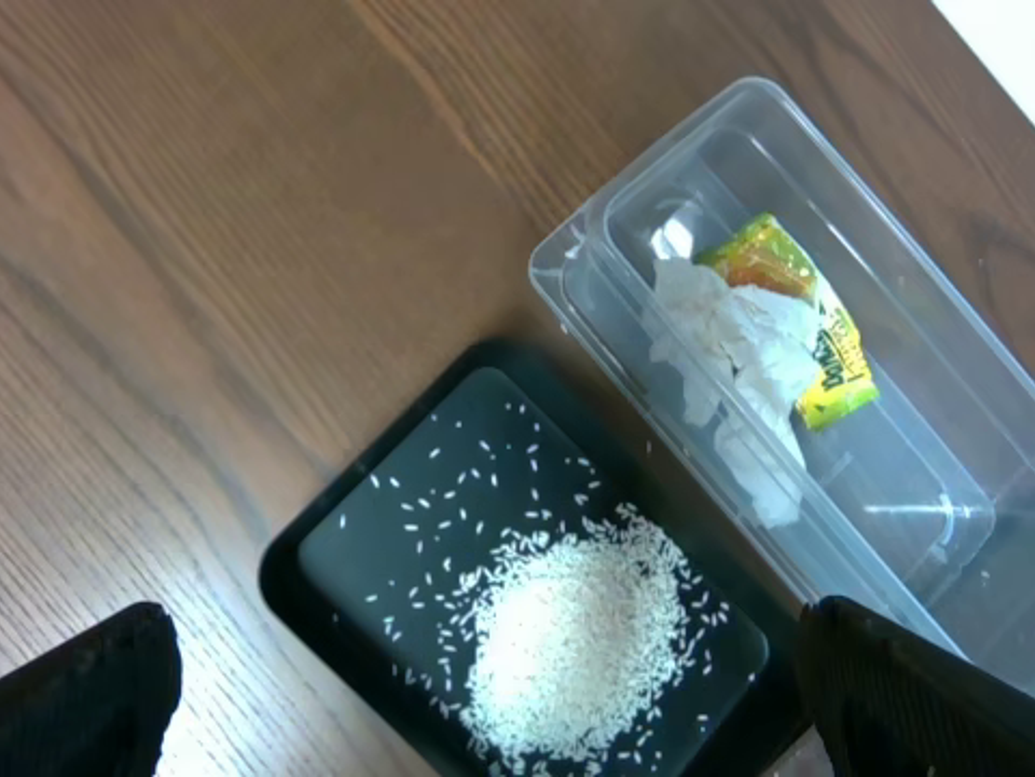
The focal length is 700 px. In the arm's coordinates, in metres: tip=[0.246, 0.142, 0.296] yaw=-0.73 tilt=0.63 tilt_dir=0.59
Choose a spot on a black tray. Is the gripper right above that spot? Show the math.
Black tray: at (501, 398)
Spot straight below the gripper: (382, 529)
Offset right in the picture ≈ 0.067 m
Offset up in the picture ≈ 0.076 m
Picture right, in the arm's axes = (cos(yaw), sin(yaw)) = (cos(-0.73), sin(-0.73)) = (0.745, -0.667)
Picture up, in the arm's axes = (-sin(yaw), cos(yaw)) = (0.667, 0.745)
Move = offset right × picture right + offset up × picture up = 0.067 × (0.745, -0.667) + 0.076 × (0.667, 0.745) = (0.101, 0.012) m
Goal = tip + move = (0.246, 0.142) + (0.101, 0.012) = (0.347, 0.154) m
Distance to move = √(0.101² + 0.012²) = 0.102 m
Lined up (within 0.02 m)? 0.102 ≥ 0.02, so no
